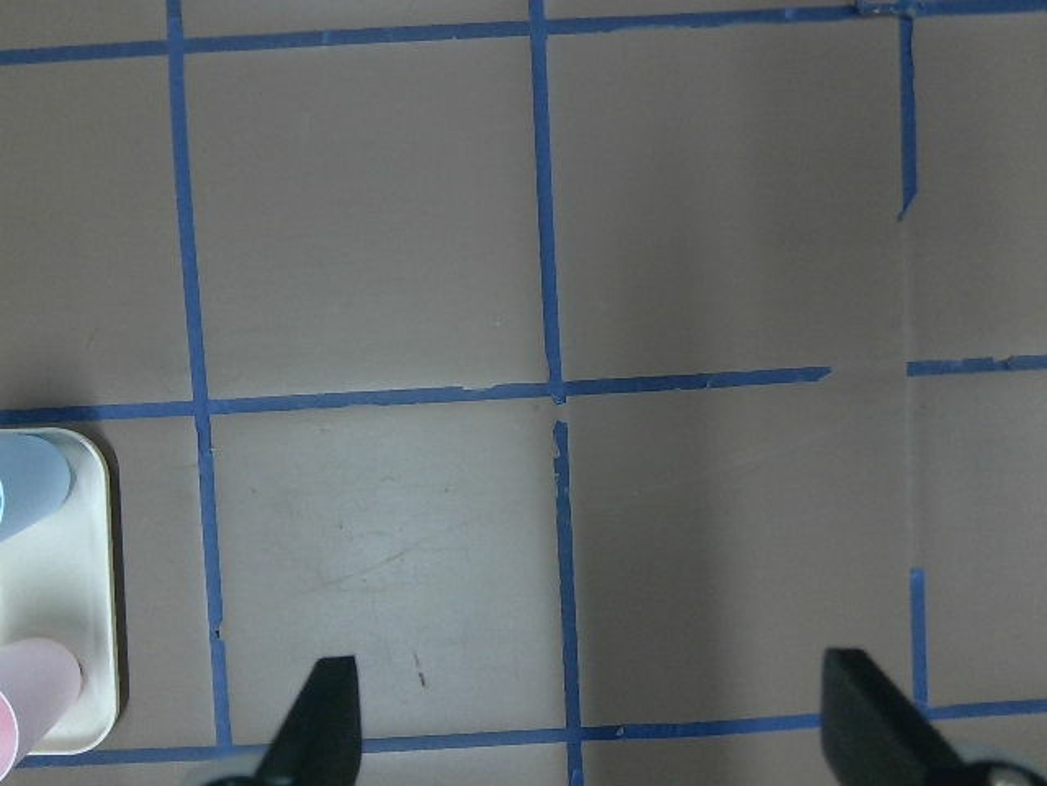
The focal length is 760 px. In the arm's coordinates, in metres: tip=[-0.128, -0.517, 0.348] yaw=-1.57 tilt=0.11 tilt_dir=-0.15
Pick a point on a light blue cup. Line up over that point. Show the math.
Light blue cup: at (35, 467)
Where the gripper would land: (543, 478)
Error right in the image ~ -0.316 m
Error up in the image ~ 0.017 m
Image right, in the arm's axes = (cos(yaw), sin(yaw)) = (cos(-1.57), sin(-1.57)) = (0.001, -1.000)
Image up, in the arm's axes = (-sin(yaw), cos(yaw)) = (1.000, 0.001)
Move = error right * image right + error up * image up = -0.316 * (0.001, -1.000) + 0.017 * (1.000, 0.001) = (0.017, 0.316) m
Goal = tip + move = (-0.128, -0.517) + (0.017, 0.316) = (-0.111, -0.201) m
Length of the move = sqrt(0.017**2 + 0.316**2) = 0.316 m
Lined up to begin with (within 0.02 m)? 0.316 >= 0.02, so no
